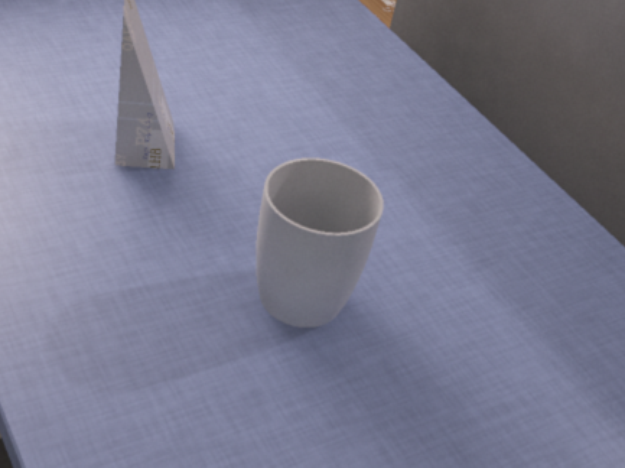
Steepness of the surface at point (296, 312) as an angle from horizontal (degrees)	78
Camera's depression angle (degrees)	40
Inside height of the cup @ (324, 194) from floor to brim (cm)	10.4
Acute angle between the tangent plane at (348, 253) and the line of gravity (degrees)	1
